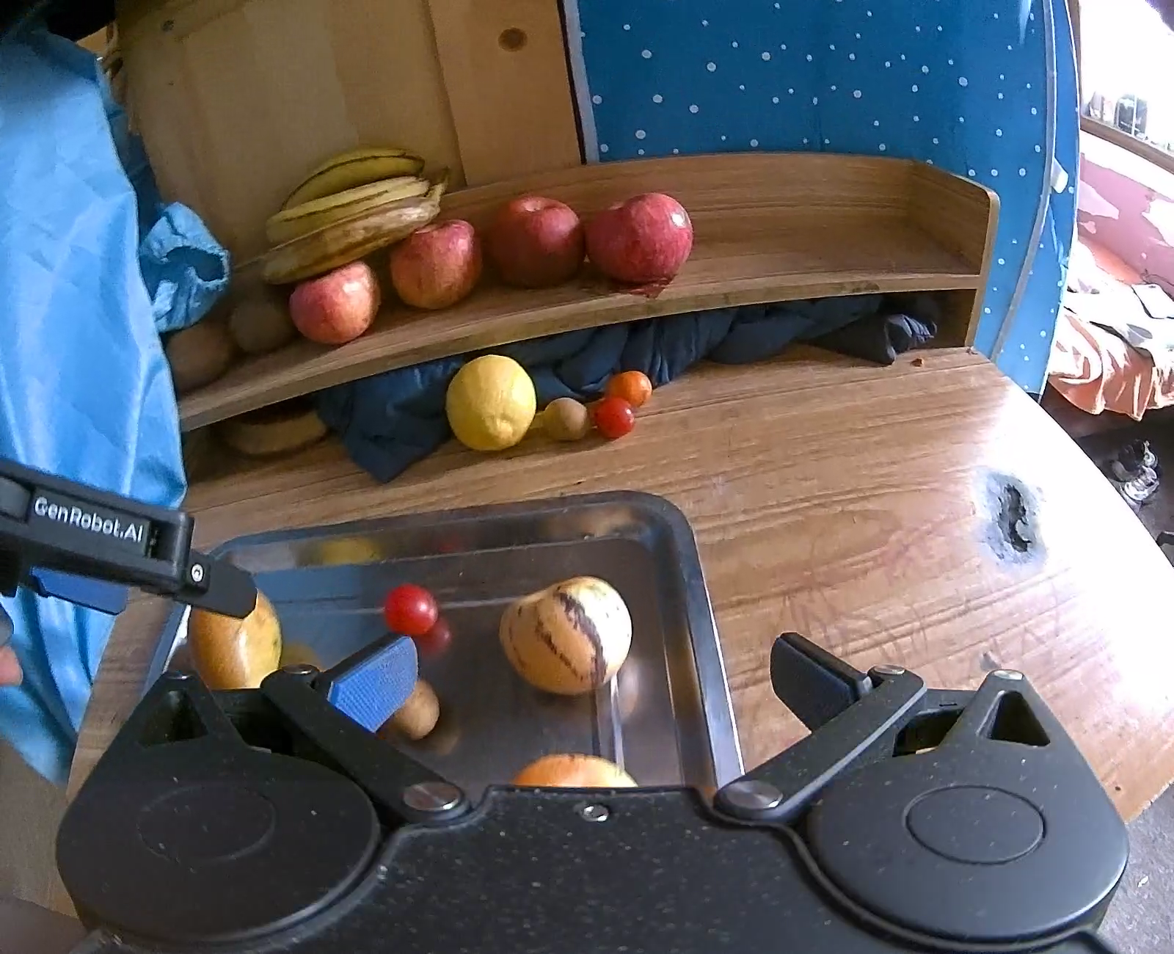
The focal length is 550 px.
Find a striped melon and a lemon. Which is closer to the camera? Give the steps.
Striped melon: at (567, 635), depth ≈ 19.8 cm
Lemon: at (492, 402), depth ≈ 31.8 cm
Comparison: 19.8 < 31.8
Closer to the camera: striped melon
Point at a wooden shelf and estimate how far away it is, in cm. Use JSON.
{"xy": [734, 294], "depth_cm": 33.5}
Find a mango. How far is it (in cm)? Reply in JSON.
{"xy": [235, 646], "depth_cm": 21.2}
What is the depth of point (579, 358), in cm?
36.6
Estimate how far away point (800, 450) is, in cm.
31.8
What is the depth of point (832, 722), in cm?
7.2
